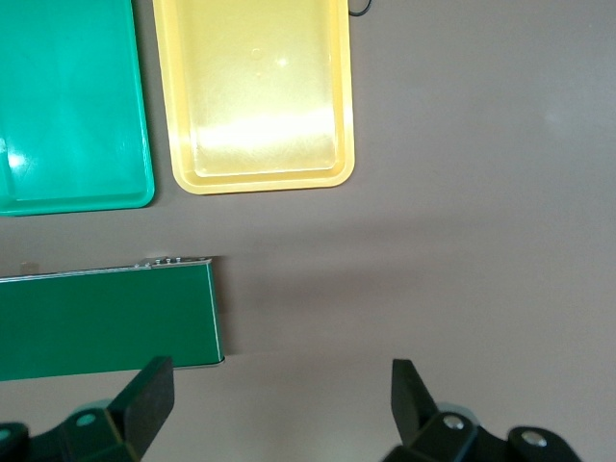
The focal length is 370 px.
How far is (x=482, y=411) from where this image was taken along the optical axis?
638mm

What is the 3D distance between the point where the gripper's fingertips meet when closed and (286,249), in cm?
42.5

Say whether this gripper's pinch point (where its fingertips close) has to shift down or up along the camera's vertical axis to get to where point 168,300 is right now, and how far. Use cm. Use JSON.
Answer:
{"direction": "down", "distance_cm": 3.8}

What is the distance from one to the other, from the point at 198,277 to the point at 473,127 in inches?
18.25

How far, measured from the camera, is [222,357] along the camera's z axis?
1.810 ft

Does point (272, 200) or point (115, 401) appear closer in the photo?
point (115, 401)

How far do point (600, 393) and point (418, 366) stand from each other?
12.71 inches

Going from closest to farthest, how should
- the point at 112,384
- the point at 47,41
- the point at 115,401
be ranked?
1. the point at 115,401
2. the point at 47,41
3. the point at 112,384

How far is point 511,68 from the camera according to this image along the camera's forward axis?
54.9 cm

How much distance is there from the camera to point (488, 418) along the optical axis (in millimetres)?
640

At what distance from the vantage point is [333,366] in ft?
2.033

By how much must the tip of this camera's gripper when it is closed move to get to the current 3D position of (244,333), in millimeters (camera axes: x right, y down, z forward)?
(-96, 105, 444)

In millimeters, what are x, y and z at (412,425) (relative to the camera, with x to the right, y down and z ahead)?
(33, 62, 119)

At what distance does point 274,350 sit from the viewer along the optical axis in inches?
24.17

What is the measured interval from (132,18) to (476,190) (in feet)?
1.844

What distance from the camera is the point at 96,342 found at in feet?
1.749

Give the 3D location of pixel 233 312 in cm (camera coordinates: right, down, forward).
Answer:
(-12.4, 12.9, 60.2)

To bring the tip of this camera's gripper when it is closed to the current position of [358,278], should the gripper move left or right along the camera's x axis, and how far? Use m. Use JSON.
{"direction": "right", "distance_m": 0.088}

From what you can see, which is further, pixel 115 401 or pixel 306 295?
pixel 306 295

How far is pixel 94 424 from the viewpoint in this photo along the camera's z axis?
10.1cm

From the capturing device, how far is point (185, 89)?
0.542 meters

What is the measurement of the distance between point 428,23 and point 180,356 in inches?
23.81

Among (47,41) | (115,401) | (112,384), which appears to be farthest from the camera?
(112,384)

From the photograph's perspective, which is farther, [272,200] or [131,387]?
[272,200]

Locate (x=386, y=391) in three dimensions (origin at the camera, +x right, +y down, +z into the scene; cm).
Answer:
(12.9, 26.9, 62.9)

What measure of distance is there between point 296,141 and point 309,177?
0.059m

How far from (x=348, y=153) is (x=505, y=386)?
0.478 metres
